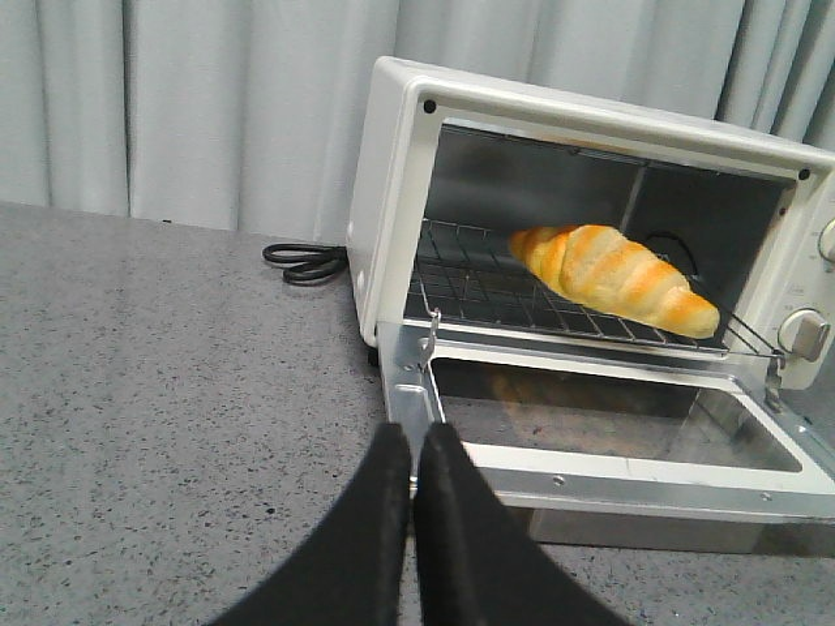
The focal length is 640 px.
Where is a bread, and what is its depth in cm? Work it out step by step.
Location: (590, 264)
Opposite edges: (512, 235), (717, 310)
Size in the image = sqrt((717 - 512)**2 + (310 - 235)**2) = 218 px
True size ~ 15.4 cm
Distance from the camera = focal length * true size / size in the image = 640 * 15.4 / 218 = 45.2 cm
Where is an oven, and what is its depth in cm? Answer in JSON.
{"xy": [619, 431], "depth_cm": 44.4}
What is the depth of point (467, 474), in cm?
9.2
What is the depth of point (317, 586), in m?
0.066
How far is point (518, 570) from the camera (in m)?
0.070
